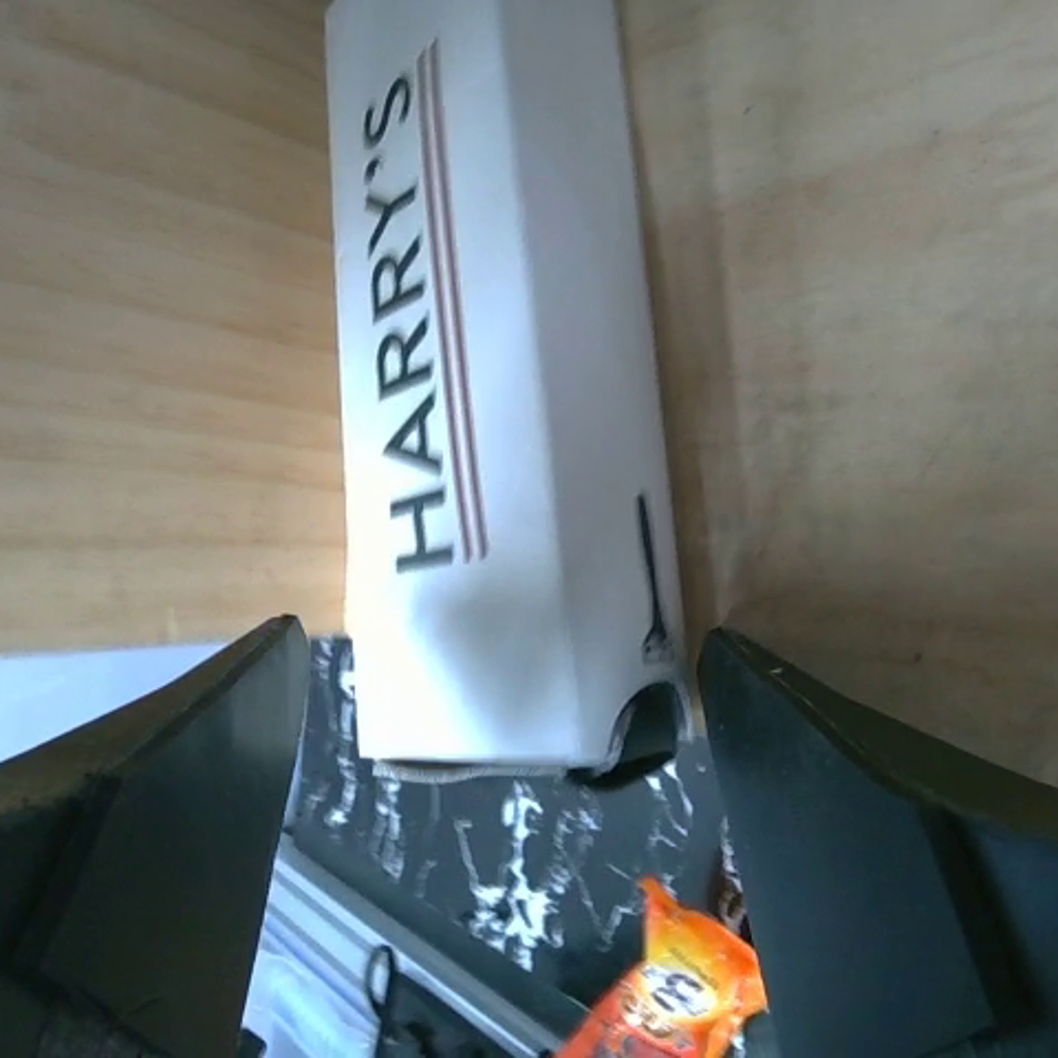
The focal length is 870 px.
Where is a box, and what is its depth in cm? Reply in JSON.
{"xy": [512, 611], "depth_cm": 14.3}
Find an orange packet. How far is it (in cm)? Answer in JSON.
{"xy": [684, 1003], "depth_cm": 36.5}
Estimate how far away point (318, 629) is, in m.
0.232
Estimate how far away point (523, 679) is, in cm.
14.1
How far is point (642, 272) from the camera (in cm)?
16.2
